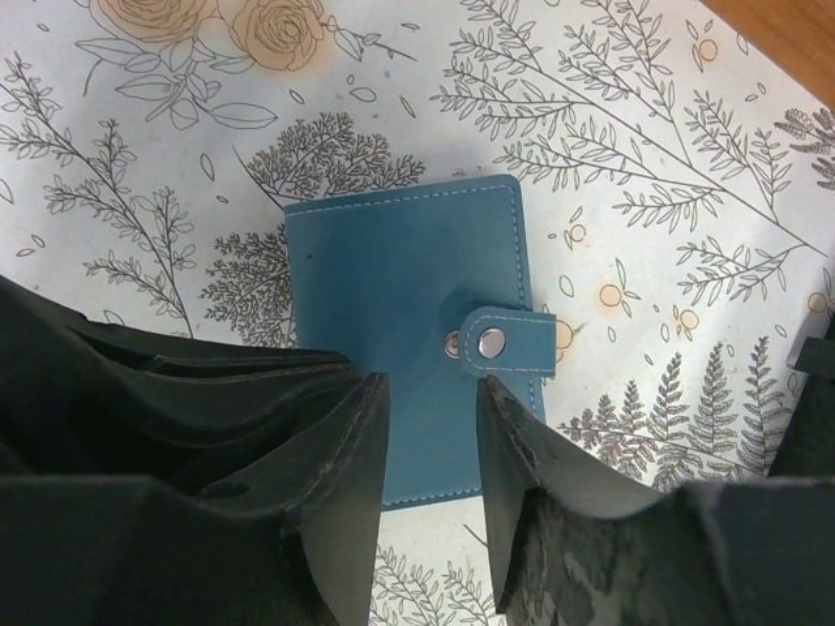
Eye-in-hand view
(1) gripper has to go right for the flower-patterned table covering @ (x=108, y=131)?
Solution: Nope.
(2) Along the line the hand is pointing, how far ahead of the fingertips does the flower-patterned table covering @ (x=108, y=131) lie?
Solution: 0.079 metres.
